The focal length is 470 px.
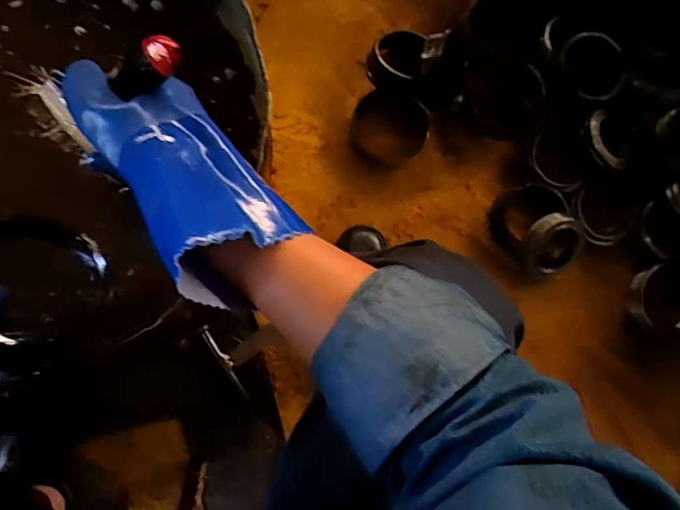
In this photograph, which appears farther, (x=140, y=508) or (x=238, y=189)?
(x=140, y=508)

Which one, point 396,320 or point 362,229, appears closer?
point 396,320

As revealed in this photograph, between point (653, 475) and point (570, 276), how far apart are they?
57.7cm

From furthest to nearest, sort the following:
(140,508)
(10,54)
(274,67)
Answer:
(274,67) > (140,508) > (10,54)

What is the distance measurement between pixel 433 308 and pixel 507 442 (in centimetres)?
7.6

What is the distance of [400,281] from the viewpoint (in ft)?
0.89

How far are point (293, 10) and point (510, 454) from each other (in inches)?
31.30

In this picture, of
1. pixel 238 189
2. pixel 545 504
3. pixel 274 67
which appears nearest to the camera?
pixel 545 504

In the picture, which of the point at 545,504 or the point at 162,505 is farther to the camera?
the point at 162,505

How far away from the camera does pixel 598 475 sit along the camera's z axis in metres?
0.20

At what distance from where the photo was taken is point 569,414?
242 mm

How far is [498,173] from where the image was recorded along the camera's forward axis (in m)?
0.79

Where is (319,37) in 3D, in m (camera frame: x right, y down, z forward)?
(-0.034, -0.373, 0.813)

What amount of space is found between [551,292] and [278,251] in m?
0.58

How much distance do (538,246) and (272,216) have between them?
0.57m

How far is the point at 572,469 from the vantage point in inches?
7.93

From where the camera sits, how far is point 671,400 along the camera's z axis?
657mm

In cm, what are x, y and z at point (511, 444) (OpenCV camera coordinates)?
(7.7, 8.5, 21.3)

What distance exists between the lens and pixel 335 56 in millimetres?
813

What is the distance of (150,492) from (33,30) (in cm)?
62.7

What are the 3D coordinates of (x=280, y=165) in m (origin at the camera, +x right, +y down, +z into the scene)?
(-0.098, -0.146, 0.776)

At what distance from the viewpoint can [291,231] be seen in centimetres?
28.3

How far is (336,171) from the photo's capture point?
78.2 centimetres
